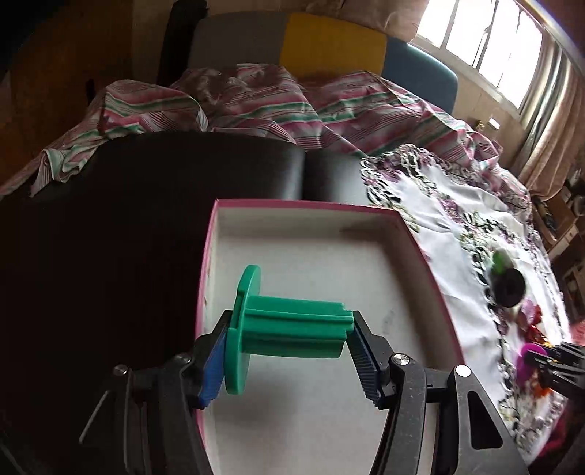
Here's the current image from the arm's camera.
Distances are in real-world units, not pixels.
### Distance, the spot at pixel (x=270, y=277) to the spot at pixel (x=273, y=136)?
Around 332 millimetres.

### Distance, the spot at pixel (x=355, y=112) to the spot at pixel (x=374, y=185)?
Around 355 millimetres.

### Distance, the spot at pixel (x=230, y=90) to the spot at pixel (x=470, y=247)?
Around 639 millimetres.

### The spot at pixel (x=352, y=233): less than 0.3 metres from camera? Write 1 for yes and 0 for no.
1

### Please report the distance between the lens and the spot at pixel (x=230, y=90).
Around 455 millimetres.

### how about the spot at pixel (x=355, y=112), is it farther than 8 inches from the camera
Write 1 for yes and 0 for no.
1

